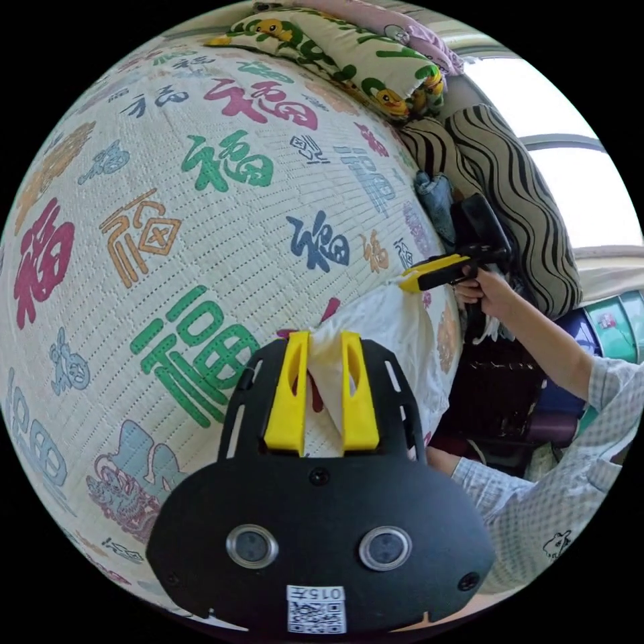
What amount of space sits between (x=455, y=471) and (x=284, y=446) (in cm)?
63.0

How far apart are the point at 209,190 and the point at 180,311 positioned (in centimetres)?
11.9

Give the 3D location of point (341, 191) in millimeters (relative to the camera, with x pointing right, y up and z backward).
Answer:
(24, 202, -236)

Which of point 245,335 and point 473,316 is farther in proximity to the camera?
point 473,316

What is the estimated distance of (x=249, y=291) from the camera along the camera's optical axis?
157mm

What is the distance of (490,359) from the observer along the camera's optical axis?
0.605m

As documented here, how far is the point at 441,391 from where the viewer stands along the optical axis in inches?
15.64

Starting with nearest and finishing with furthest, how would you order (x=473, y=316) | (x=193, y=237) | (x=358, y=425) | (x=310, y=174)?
1. (x=358, y=425)
2. (x=193, y=237)
3. (x=310, y=174)
4. (x=473, y=316)

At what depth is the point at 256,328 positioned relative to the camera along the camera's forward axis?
160mm

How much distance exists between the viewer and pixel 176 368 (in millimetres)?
119

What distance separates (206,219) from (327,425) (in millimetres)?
248

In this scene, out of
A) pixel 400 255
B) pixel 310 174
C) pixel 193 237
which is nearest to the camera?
pixel 193 237

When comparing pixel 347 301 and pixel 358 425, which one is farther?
pixel 347 301

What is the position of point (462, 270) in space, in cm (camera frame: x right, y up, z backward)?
(19.0, 8.0, -21.4)

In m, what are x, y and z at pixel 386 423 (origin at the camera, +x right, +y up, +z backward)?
(0.024, -0.037, -0.065)

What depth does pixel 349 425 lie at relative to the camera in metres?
0.065

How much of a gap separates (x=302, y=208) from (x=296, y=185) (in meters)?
0.036

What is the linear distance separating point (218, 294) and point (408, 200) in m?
0.482

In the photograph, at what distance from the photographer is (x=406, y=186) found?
0.400 m

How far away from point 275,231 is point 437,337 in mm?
414

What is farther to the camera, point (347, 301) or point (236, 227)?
point (347, 301)

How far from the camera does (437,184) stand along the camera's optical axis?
42.7 centimetres

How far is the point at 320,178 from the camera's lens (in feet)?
0.699
